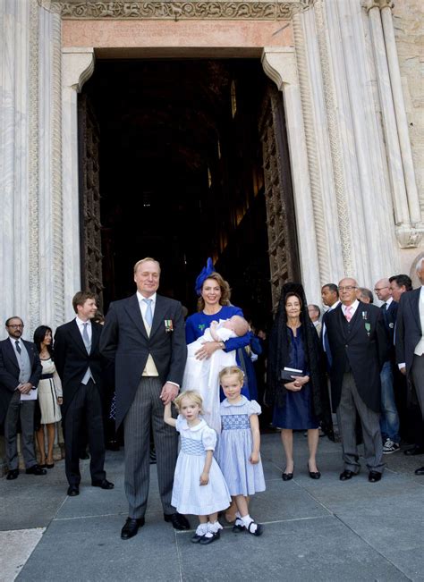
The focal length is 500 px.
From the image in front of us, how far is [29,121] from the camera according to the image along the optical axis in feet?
24.2

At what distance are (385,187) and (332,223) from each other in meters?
1.02

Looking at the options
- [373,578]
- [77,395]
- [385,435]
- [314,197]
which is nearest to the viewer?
[373,578]

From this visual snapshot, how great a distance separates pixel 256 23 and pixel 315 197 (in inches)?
123

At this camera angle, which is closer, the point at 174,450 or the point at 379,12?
the point at 174,450

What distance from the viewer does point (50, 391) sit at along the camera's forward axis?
6.38 metres

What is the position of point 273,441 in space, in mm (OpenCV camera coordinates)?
(863, 2117, 7102)

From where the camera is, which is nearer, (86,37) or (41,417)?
(41,417)

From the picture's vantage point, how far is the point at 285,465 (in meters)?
5.47

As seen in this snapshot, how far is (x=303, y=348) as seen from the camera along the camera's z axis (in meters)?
5.02

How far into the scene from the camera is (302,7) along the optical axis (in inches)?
323

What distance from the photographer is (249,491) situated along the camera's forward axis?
3.53 m

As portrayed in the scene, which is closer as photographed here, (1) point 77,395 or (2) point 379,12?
(1) point 77,395

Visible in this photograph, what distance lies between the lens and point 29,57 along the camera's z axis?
24.7 feet

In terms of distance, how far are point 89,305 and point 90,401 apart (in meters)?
0.98

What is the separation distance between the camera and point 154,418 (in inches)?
151

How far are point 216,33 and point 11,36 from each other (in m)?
3.15

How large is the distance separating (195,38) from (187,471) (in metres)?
7.12

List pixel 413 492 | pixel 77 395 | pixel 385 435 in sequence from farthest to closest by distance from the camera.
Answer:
1. pixel 385 435
2. pixel 77 395
3. pixel 413 492

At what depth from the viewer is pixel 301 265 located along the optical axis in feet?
25.4

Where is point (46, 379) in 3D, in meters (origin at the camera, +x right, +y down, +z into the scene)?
(-2.13, 1.14, 6.46)

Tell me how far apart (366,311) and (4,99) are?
19.2 ft

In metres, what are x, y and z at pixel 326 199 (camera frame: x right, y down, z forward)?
(1.73, -1.38, 7.61)
